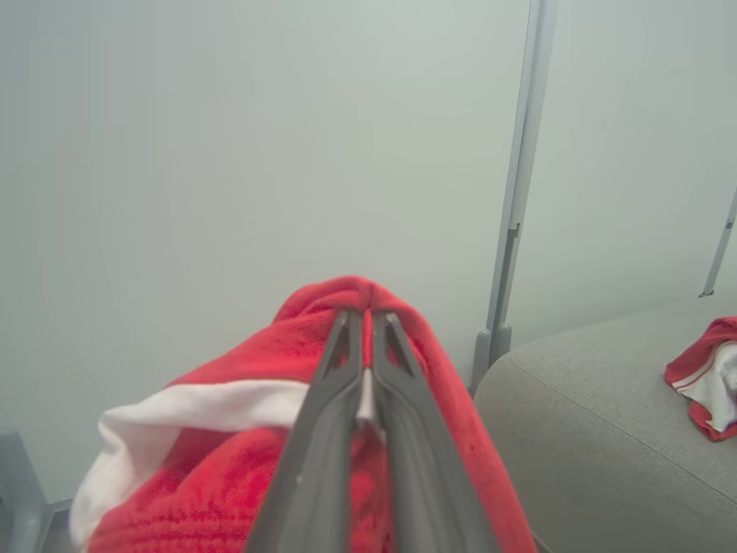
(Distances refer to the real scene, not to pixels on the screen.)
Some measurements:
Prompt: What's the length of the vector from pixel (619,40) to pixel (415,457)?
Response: about 1.127 meters

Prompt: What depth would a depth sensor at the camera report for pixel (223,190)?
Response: about 0.590 meters

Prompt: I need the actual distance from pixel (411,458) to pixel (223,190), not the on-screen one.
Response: about 0.600 meters

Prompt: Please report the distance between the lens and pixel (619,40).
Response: about 0.847 meters

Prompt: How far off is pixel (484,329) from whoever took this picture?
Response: about 0.954 meters

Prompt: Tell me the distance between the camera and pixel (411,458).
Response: about 0.061 meters

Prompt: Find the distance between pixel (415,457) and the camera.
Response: about 0.061 meters

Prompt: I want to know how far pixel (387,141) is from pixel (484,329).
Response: about 0.534 meters

